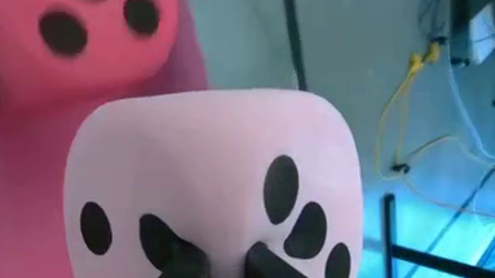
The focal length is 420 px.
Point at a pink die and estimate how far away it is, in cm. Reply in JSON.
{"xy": [220, 168], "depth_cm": 9.6}
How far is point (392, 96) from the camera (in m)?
2.329
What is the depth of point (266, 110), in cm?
10.6
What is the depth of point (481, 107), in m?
3.368
